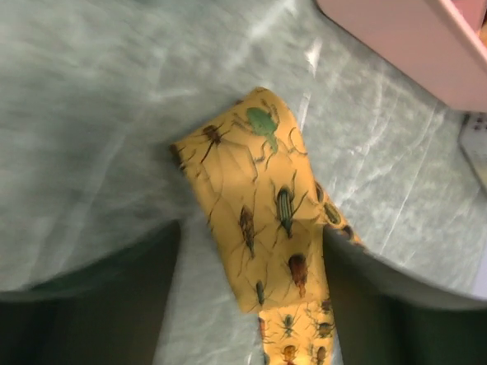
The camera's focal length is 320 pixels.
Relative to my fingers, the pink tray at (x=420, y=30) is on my right.
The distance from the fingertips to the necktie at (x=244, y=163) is 3.1 cm.
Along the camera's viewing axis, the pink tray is 19.9 cm out.
